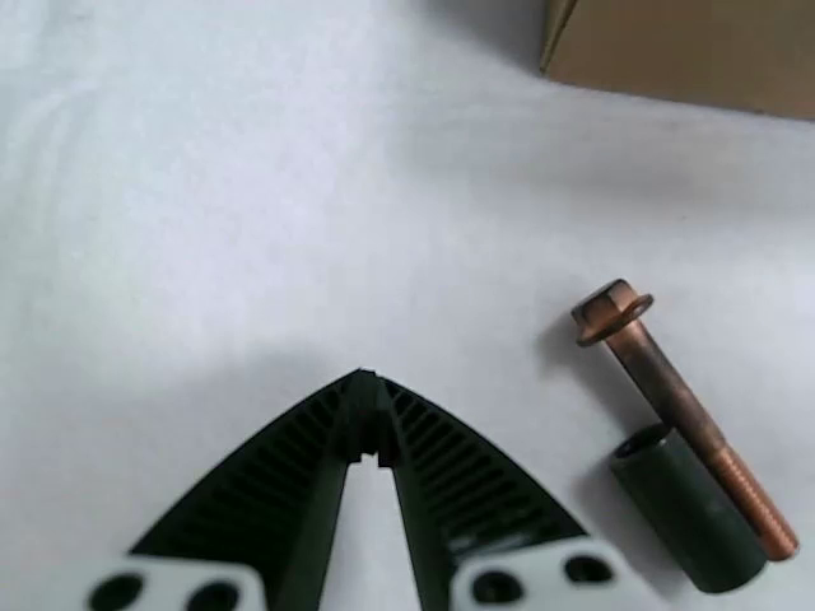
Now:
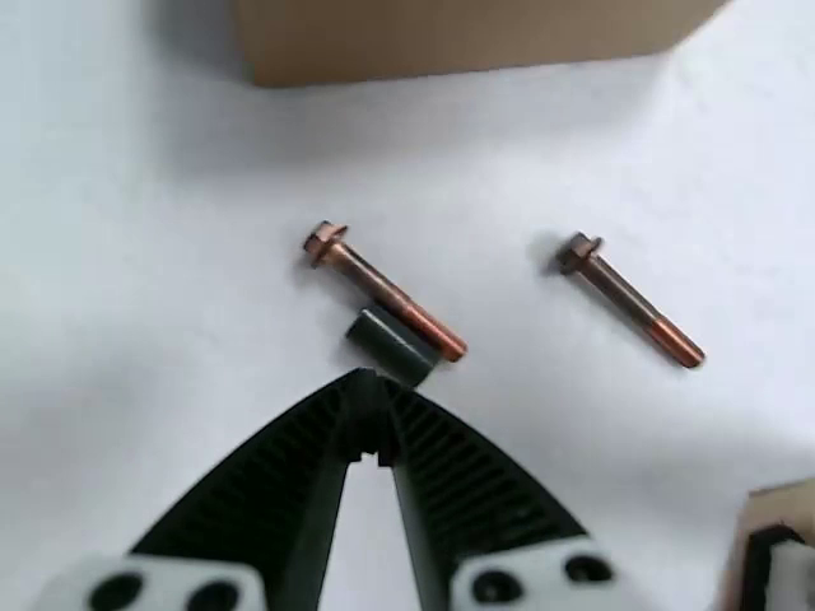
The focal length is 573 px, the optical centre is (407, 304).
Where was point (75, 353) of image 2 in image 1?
[211, 376]
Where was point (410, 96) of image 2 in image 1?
[754, 139]
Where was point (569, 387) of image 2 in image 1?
out of view
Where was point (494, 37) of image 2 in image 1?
out of view
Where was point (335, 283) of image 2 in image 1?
[603, 376]
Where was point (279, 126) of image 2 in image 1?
[563, 136]
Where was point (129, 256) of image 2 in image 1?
[320, 259]
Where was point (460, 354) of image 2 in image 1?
[788, 552]
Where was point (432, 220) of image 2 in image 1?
[760, 322]
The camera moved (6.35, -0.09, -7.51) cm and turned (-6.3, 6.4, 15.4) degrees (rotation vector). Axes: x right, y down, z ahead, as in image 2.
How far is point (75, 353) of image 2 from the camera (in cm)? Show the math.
In image 1: (211, 376)
Lens distortion: small
Without the rotation = (211, 376) rotated by (6.3, -6.4, -15.4) degrees = (159, 375)
Disparity in x = 159 - 75 = 84 px
Pixels from centre = 159 - 407 = -248 px
Depth = (focal length × move right - pixels from centre × move ahead) / disparity = (573 × 6.35 - (-248) × (-7.51)) / 84 = (3638.55 - 1862.48) / 84 = 1776.07 / 84 = 21.1 cm
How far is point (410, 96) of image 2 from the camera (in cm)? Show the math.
In image 1: (754, 139)
Lens distortion: small
Without the rotation = (754, 139) rotated by (6.3, -6.4, -15.4) degrees = (623, 2)
Disparity in x = 623 - 410 = 213 px
Pixels from centre = 623 - 407 = 216 px
Depth = (focal length × move right - pixels from centre × move ahead) / disparity = (573 × 6.35 - 216 × (-7.51)) / 213 = (3638.55 - (-1622.16)) / 213 = 5260.71 / 213 = 24.7 cm
